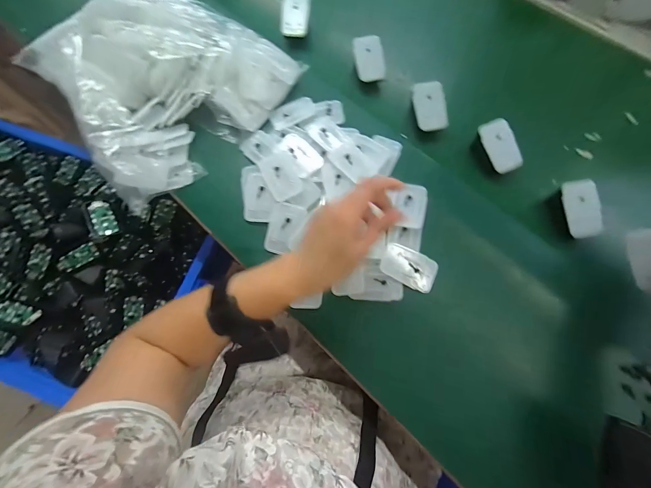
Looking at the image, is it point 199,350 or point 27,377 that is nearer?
point 199,350

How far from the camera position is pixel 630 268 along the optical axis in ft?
1.077

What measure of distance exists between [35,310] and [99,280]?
101 millimetres

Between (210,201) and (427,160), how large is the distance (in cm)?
35.7

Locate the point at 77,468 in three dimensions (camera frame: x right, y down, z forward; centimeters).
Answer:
(-13.7, 12.4, 15.9)

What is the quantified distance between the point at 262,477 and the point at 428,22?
84.4 centimetres

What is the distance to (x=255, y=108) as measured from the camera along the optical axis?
1.401ft

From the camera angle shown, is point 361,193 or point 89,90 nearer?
point 361,193

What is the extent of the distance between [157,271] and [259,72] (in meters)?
0.384

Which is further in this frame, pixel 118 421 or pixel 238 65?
pixel 238 65

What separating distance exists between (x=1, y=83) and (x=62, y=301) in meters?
1.204

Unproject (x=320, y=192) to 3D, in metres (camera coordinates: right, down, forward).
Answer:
(-0.007, -0.071, 0.391)

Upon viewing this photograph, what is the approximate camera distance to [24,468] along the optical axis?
6.17 inches

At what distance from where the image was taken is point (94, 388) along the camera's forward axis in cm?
24.6

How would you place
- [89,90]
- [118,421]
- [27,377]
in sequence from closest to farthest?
[118,421], [89,90], [27,377]

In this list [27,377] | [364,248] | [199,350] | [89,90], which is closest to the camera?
[364,248]

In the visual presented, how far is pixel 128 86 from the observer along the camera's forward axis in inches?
16.82

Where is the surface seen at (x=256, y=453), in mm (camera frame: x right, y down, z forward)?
(-54, 164, 224)

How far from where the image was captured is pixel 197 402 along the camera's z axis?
42.7cm

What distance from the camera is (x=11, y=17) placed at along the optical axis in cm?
51.4

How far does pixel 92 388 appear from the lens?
9.64 inches

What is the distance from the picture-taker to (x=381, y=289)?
0.367 meters

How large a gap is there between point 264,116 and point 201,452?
41.5cm
